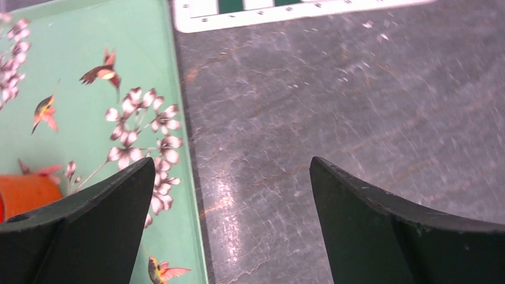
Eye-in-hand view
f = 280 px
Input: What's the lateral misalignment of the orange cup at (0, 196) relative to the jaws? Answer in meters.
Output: 0.235m left
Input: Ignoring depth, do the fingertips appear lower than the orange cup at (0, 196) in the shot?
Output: no
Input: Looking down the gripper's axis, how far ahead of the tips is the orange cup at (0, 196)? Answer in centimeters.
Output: 4.7cm
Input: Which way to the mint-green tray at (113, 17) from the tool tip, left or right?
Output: left
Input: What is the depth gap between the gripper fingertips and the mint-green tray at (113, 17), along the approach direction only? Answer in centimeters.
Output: 28.6cm
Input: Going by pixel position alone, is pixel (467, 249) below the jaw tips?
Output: yes
